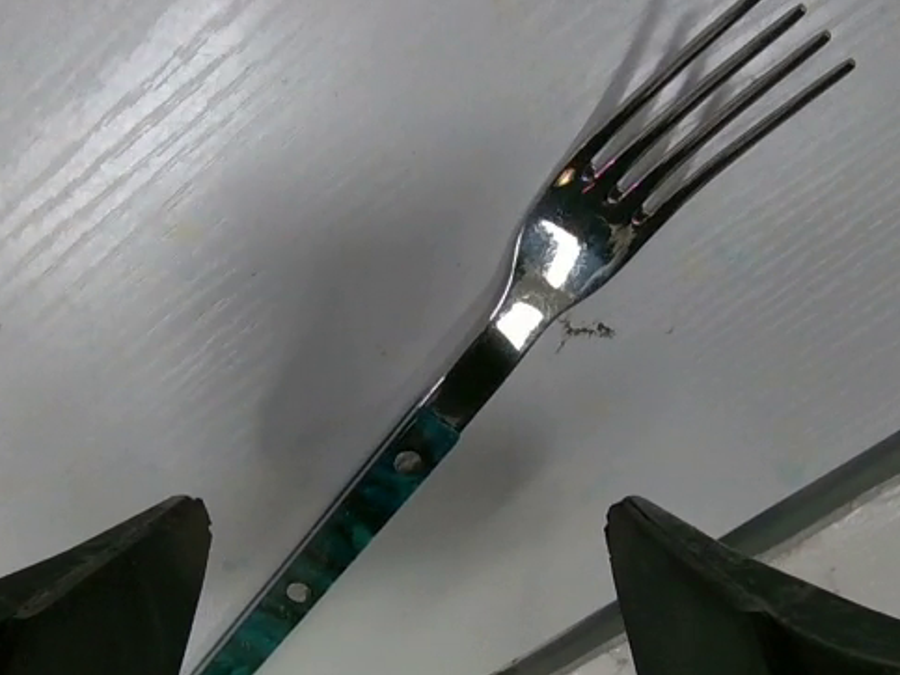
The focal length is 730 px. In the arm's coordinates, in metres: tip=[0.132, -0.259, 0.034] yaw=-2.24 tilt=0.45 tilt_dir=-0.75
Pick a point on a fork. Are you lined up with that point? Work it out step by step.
Fork: pixel (599, 211)
Spot straight below the gripper: (406, 460)
Offset right in the image ~ 0.041 m
Offset up in the image ~ 0.054 m
Image right, in the arm's axes = (cos(yaw), sin(yaw)) = (cos(-2.24), sin(-2.24)) = (-0.620, -0.784)
Image up, in the arm's axes = (-sin(yaw), cos(yaw)) = (0.784, -0.620)
Move = offset right * image right + offset up * image up = 0.041 * (-0.620, -0.784) + 0.054 * (0.784, -0.620) = (0.017, -0.066) m
Goal = tip + move = (0.132, -0.259) + (0.017, -0.066) = (0.149, -0.325) m
Length of the move = sqrt(0.017**2 + (-0.066)**2) = 0.068 m
Lined up (within 0.02 m)? 0.068 >= 0.02, so no
